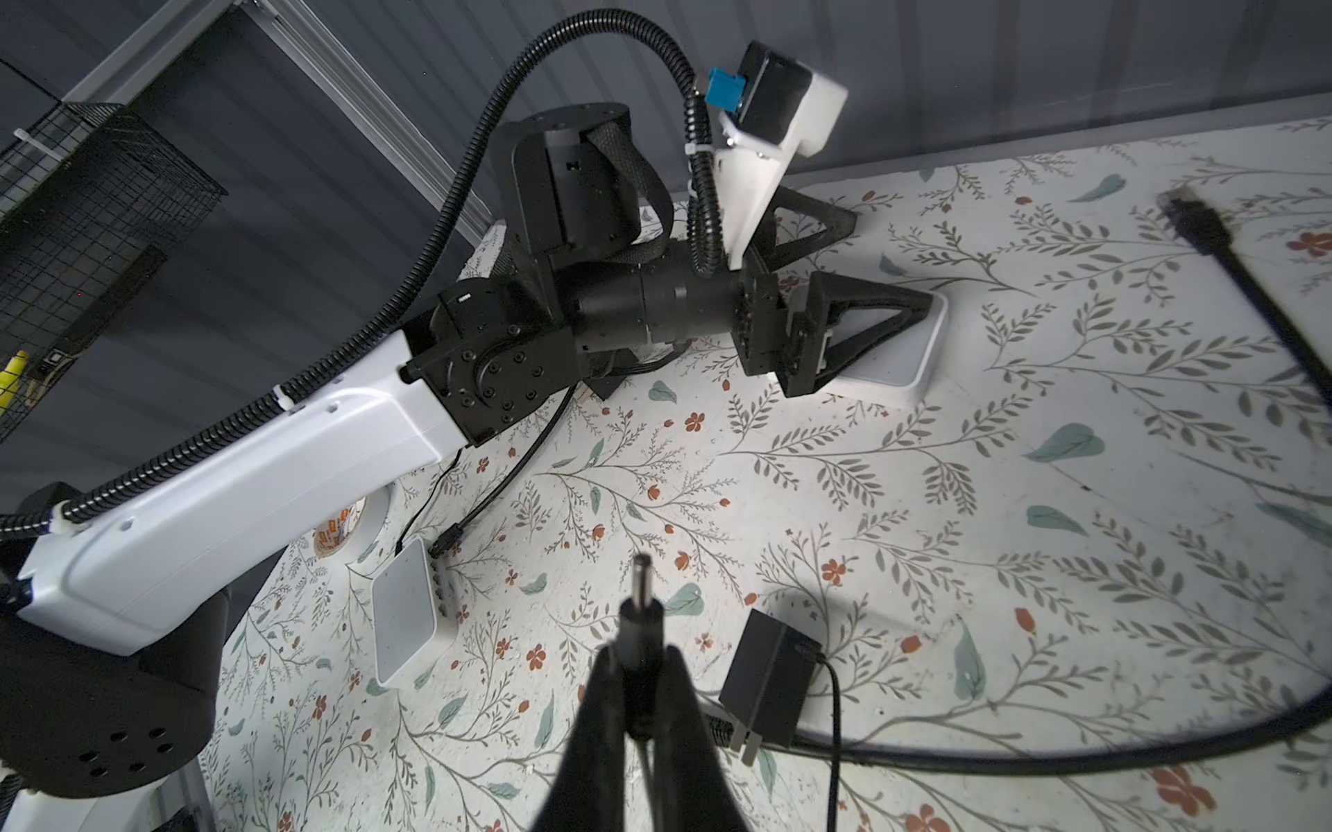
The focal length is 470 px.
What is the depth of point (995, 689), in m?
0.211
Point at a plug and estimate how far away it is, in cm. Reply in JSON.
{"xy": [770, 674], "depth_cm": 23.5}
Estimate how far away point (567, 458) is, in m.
0.421
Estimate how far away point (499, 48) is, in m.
0.506
